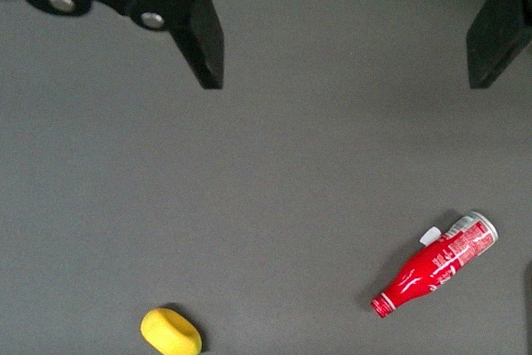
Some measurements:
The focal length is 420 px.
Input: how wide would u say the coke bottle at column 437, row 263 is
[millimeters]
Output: 51
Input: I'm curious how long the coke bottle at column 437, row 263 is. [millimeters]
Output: 187
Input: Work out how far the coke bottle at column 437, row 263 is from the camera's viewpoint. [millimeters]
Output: 533
